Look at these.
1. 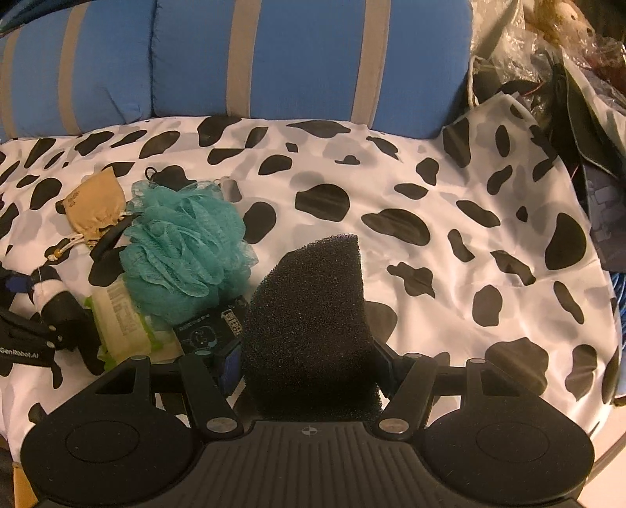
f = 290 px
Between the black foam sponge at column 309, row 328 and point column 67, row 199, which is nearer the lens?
black foam sponge at column 309, row 328
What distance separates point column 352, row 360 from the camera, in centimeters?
11.8
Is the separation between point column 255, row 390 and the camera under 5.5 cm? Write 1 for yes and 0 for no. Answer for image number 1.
0
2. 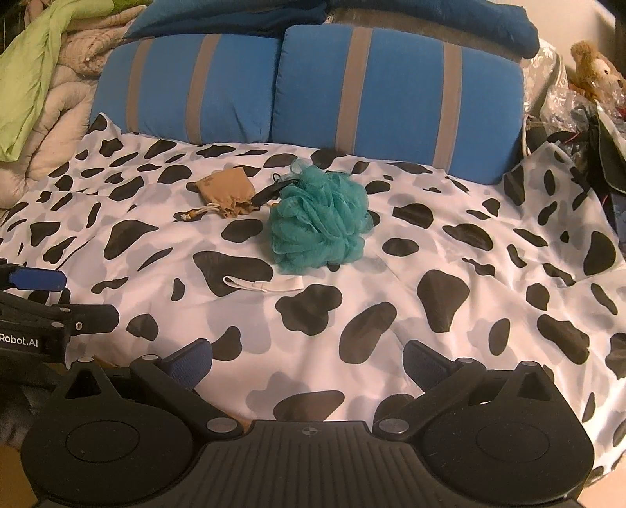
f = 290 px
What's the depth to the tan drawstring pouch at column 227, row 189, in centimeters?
47.0
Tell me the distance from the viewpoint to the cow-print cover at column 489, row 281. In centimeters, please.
32.6
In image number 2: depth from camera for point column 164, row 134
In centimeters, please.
66.7
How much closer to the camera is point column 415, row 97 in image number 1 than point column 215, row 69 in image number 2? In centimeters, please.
14.3
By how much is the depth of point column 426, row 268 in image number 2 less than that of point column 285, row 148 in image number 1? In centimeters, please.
7.9
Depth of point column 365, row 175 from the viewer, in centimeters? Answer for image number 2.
54.6
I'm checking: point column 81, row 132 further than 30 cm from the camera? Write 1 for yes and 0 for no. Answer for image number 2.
1
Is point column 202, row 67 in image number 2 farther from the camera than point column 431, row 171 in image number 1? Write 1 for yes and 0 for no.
1
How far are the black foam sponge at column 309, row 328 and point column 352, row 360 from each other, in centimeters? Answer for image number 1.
2.3
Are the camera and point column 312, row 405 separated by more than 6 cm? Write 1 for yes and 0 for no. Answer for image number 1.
1
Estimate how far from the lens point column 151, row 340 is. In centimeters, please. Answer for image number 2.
27.8
